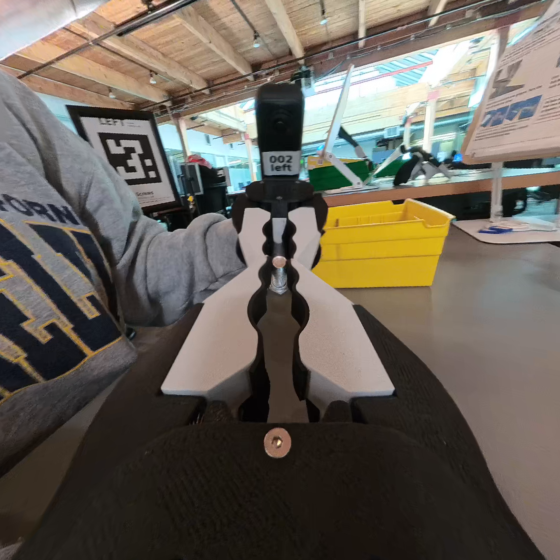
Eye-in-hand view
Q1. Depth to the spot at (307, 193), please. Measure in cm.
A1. approx. 24.1 centimetres

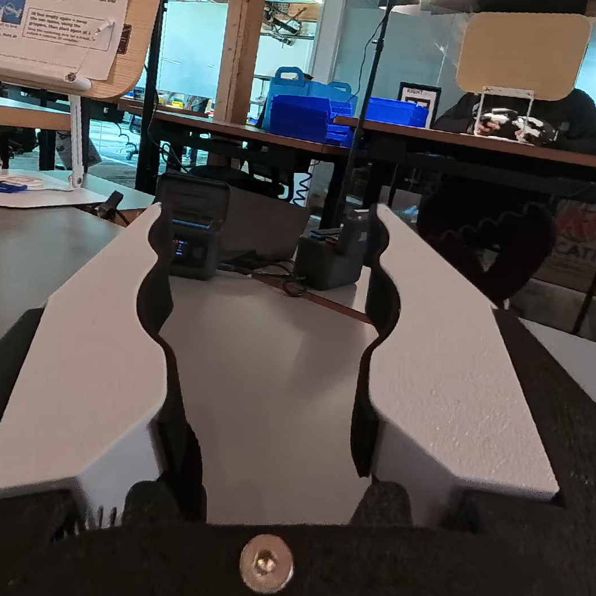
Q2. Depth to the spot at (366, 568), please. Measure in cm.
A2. approx. 5.4 centimetres

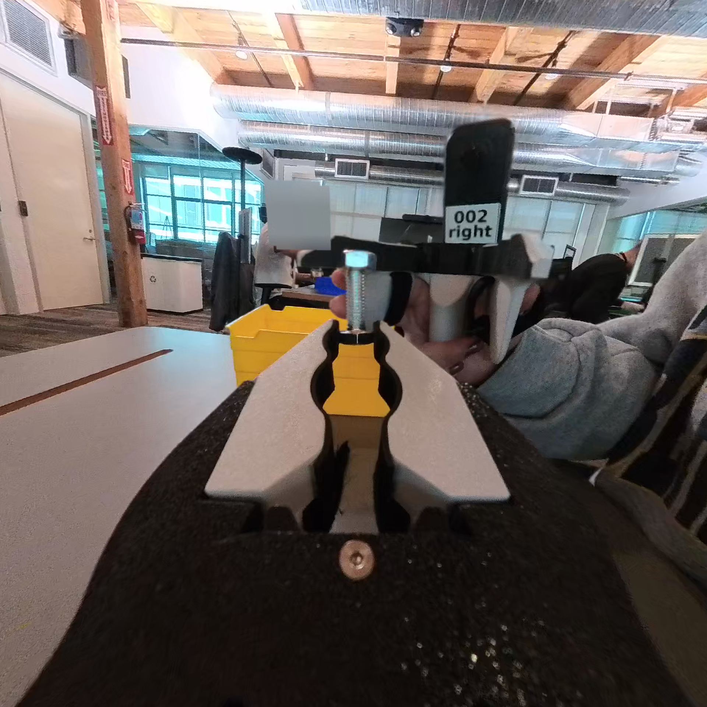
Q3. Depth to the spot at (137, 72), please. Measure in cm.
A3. approx. 373.2 centimetres

